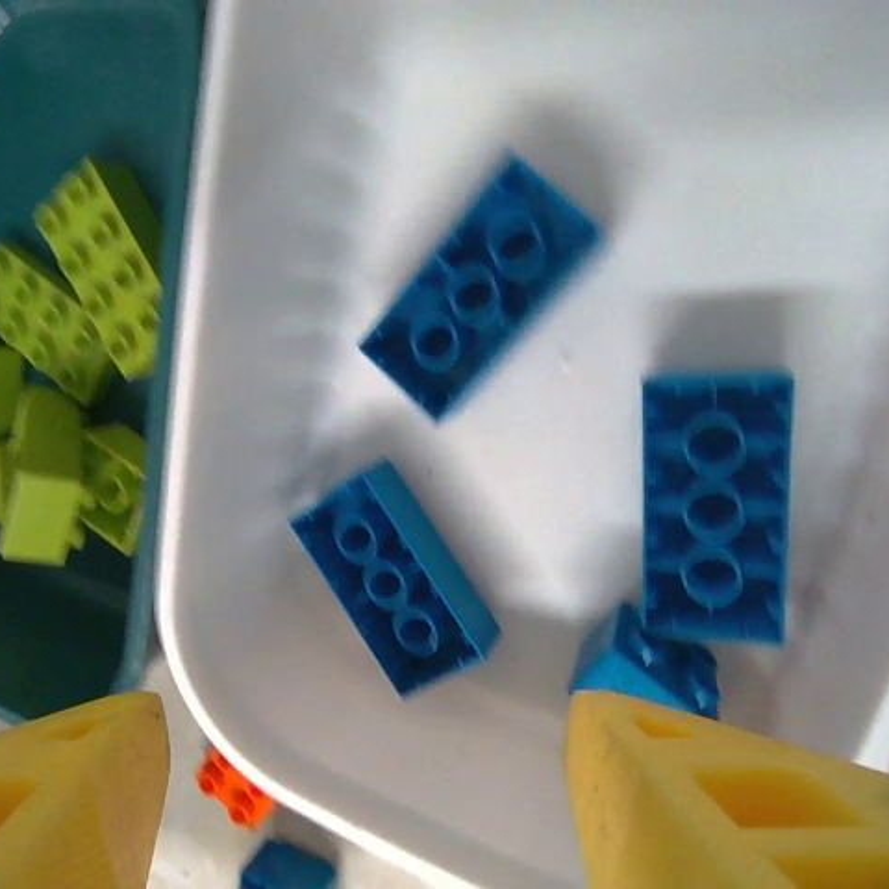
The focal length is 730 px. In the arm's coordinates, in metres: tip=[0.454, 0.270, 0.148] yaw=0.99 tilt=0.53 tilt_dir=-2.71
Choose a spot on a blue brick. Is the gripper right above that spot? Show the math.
Blue brick: pixel (523, 239)
Where the gripper would land: (565, 504)
Error right in the image: about -0.010 m
Error up in the image: about 0.071 m
Image right, in the arm's axes = (cos(yaw), sin(yaw)) = (cos(0.99), sin(0.99)) = (0.549, 0.836)
Image up, in the arm's axes = (-sin(yaw), cos(yaw)) = (-0.836, 0.549)
Move = error right * image right + error up * image up = -0.010 * (0.549, 0.836) + 0.071 * (-0.836, 0.549) = (-0.065, 0.031) m
Goal = tip + move = (0.454, 0.270) + (-0.065, 0.031) = (0.389, 0.301) m
Length of the move = sqrt((-0.065)^2 + 0.031^2) = 0.072 m
Lined up (within 0.02 m)? 0.072 >= 0.02, so no
